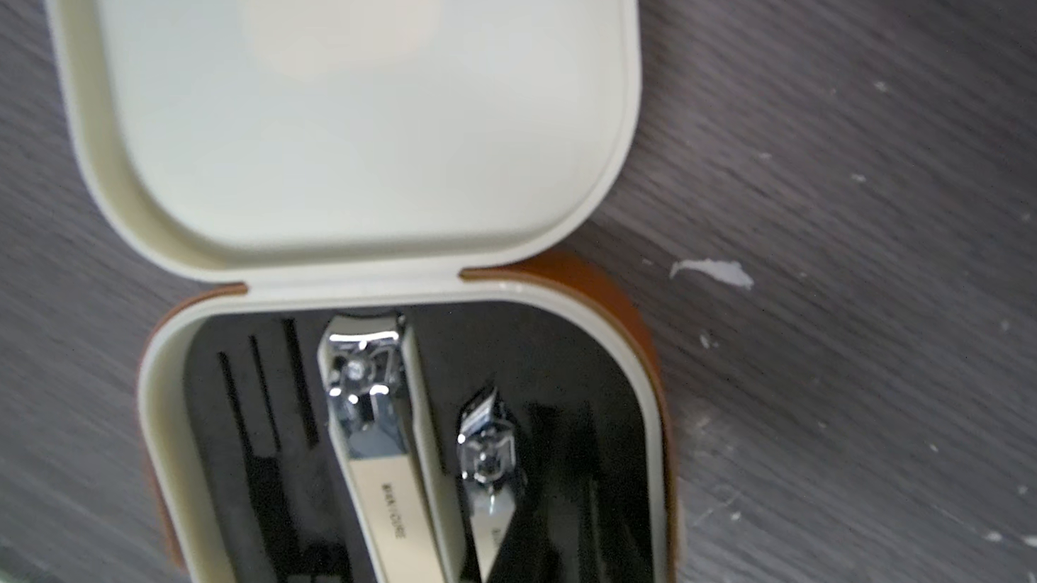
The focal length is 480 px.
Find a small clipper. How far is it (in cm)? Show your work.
Pixel: (488, 449)
Edges: (464, 490), (523, 481)
Size in the image = sqrt((523 - 464)^2 + (490 - 481)^2) = 60 px
True size: about 1.2 cm
Depth = focal length * true size / size in the image = 480 * 1.2 / 60 = 9.6 cm
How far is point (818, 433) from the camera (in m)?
0.099
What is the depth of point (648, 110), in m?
0.088
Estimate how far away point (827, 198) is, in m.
0.089
